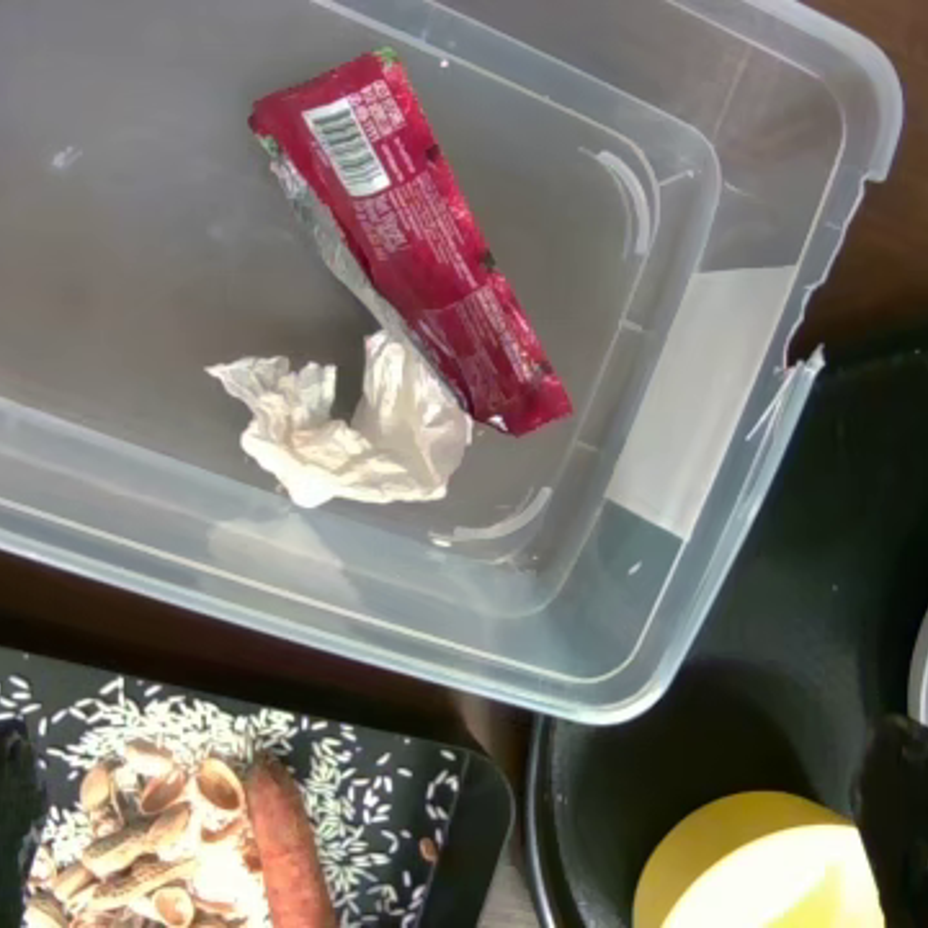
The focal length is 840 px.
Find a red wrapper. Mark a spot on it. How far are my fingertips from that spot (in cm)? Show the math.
Where the fingertips would meet: pixel (447, 762), depth ≈ 9.5 cm
Red wrapper: pixel (341, 127), depth ≈ 27.0 cm
Ahead = object depth - fingertip depth = 27.0 - 9.5 = 17.5 cm
Right of the fingertips ≈ -3.6 cm
Down from the fingertips ≈ -14.3 cm
Total distance = sqrt(ahead^2 + right^2 + down^2) = sqrt(17.5^2 + (-3.6)^2 + (-14.3)^2) = 22.9 cm
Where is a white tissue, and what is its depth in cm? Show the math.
Pixel: (377, 460)
Edge pixels: (243, 447), (461, 405)
Apparent span = sqrt((461 - 243)^2 + (447 - 405)^2) = 222 px
Physical span ≈ 7.4 cm
Depth = focal length * physical span / apparent span = 840 * 7.4 / 222 = 28.0 cm
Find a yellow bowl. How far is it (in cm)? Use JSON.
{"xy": [759, 862], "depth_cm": 30.3}
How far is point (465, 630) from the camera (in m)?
0.270
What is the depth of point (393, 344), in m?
0.271
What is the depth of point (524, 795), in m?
0.329
